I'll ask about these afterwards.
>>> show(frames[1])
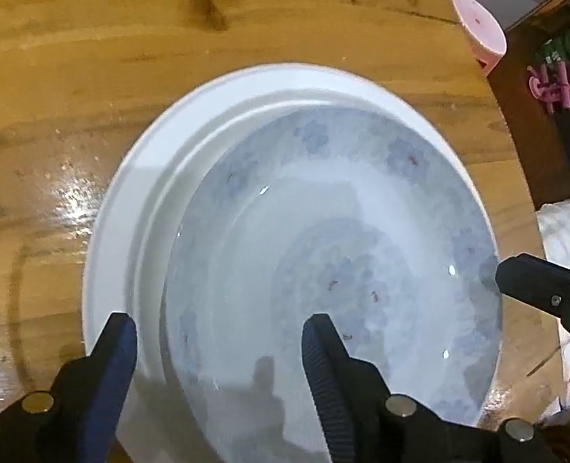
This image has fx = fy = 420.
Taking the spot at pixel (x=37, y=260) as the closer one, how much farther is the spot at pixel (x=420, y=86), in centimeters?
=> 11.9 centimeters.
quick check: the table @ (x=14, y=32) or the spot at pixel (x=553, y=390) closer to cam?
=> The table @ (x=14, y=32).
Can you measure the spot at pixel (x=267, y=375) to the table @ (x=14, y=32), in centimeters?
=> 20.2 centimeters.
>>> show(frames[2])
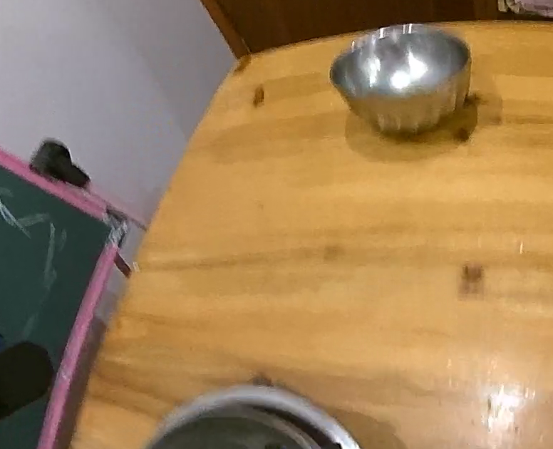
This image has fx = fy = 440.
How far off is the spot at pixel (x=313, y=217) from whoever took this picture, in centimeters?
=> 32.7 centimeters.
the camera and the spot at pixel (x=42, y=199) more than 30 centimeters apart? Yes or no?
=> Yes.
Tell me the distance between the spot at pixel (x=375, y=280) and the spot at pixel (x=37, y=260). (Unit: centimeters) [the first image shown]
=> 15.3 centimeters.
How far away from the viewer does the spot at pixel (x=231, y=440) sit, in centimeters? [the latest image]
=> 18.1 centimeters.
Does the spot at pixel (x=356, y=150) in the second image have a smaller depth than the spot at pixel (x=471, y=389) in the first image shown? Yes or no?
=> No.
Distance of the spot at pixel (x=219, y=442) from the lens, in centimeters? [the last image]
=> 18.2 centimeters.
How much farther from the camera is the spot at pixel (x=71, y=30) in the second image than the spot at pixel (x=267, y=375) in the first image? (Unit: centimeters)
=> 77.2 centimeters.
